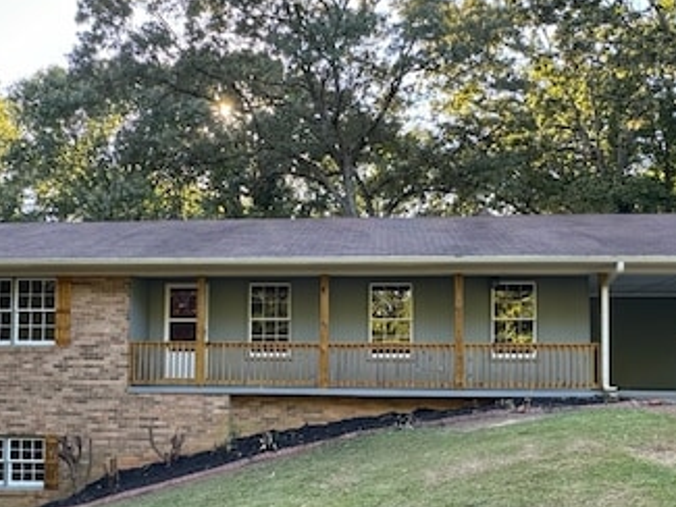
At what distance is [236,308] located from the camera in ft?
45.6

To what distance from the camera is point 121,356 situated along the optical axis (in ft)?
40.6

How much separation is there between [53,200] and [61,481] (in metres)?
15.5

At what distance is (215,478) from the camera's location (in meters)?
9.81

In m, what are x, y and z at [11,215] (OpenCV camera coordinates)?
(-11.39, -1.24, 24.52)

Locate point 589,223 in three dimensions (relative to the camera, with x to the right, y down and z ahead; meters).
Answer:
(5.63, -0.61, 15.64)

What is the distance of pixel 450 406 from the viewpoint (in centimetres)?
1218

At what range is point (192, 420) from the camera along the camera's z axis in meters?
12.1

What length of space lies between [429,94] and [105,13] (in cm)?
1271

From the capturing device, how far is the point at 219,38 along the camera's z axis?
27311 millimetres

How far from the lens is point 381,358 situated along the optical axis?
41.1ft

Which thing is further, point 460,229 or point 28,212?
point 28,212

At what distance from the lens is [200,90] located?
2719 cm

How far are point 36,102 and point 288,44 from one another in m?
9.05

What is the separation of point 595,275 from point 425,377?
3.97 m

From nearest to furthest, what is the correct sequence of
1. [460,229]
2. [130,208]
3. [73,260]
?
[73,260] < [460,229] < [130,208]

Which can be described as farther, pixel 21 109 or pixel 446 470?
pixel 21 109

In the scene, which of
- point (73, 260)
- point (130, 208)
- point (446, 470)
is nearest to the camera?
point (446, 470)

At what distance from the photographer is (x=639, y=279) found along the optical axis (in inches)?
554

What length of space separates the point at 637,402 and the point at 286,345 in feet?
19.6

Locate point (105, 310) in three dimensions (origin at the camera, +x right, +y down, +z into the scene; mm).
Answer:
(-4257, 1082, 12600)

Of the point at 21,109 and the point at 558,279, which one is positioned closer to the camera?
the point at 558,279

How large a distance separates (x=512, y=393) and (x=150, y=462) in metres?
6.50
